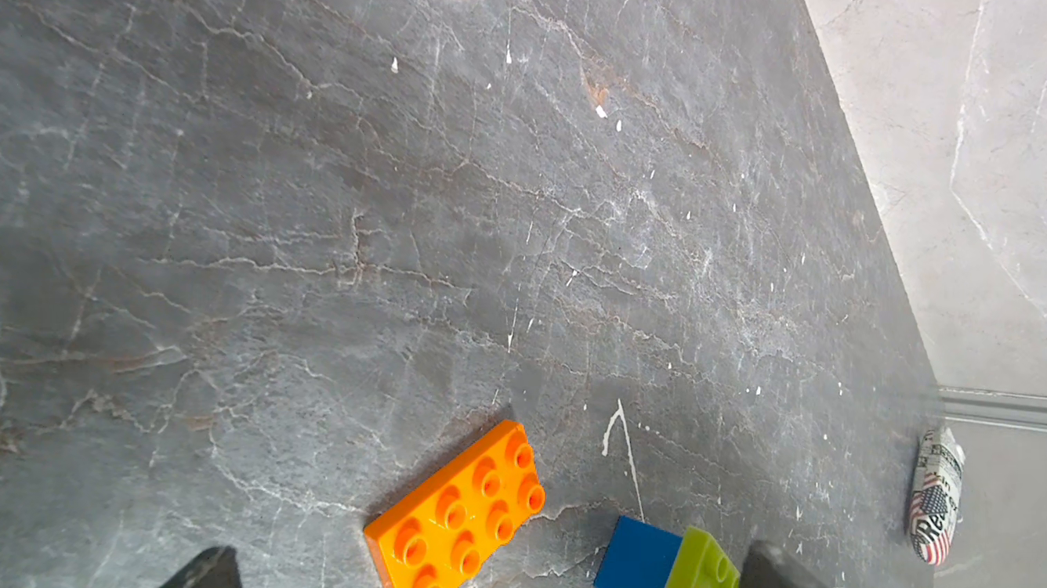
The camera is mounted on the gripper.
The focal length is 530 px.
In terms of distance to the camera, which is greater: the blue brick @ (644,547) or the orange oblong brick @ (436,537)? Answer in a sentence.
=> The blue brick is the farther one.
